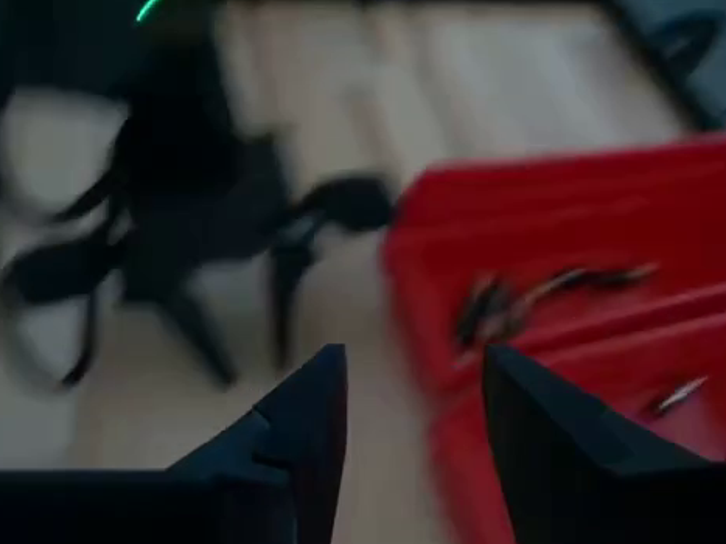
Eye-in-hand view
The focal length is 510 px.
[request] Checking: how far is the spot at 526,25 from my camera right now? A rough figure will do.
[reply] 55 cm
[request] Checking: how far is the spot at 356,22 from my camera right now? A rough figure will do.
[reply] 50 cm
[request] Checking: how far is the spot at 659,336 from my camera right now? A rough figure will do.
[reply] 25 cm
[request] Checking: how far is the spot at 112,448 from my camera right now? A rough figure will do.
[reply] 26 cm
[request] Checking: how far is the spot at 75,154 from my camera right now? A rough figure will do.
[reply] 36 cm
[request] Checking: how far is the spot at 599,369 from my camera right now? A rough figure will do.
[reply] 25 cm
